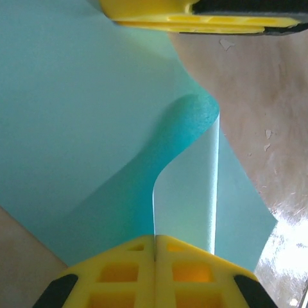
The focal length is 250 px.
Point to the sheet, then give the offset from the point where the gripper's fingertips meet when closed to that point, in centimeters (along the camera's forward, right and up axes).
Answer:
[186, 186], offset (3.0, 1.5, 1.9)

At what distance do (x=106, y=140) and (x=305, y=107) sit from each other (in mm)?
214

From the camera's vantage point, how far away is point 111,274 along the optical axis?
0.073m

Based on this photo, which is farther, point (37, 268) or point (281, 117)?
point (281, 117)

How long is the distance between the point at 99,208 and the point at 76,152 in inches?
0.86

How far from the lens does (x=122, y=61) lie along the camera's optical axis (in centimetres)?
10.3

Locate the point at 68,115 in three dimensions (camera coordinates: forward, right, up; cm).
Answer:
(8.7, -3.0, 1.3)

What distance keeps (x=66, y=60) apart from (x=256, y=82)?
13.6 centimetres

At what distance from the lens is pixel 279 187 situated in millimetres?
193

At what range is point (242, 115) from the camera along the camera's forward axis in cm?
16.1

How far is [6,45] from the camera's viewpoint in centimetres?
7.6

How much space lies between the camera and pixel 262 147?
0.579 feet

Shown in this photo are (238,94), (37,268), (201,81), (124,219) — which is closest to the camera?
(37,268)

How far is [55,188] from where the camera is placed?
0.083 meters

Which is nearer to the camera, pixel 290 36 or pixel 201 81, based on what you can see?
pixel 201 81

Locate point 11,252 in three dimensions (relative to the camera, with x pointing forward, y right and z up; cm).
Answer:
(7.4, -4.3, -2.9)

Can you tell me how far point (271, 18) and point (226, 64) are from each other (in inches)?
3.44

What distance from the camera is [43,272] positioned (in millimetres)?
80
